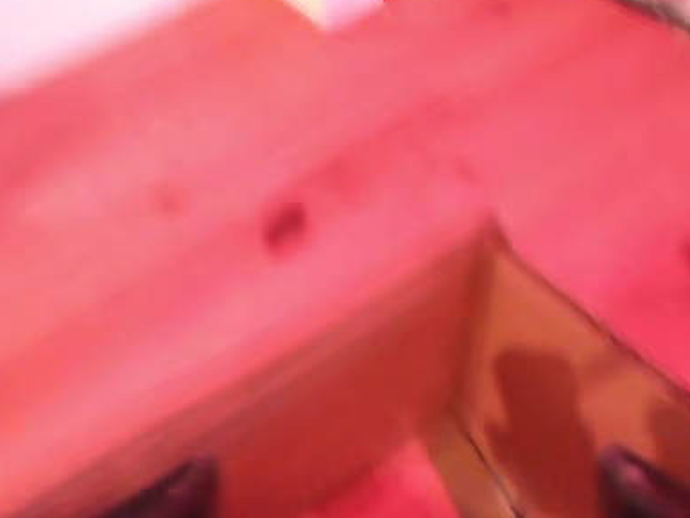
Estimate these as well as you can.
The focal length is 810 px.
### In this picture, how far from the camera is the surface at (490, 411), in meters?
Estimated at 0.329 meters.

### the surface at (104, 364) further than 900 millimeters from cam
No

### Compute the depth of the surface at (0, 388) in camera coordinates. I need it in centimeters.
The surface at (0, 388) sits about 39.8 centimeters away.

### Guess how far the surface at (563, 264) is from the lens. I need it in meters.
Close to 0.431 meters.

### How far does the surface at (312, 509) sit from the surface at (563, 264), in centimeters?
My estimate is 19.2 centimeters.

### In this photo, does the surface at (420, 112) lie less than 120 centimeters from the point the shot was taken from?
Yes

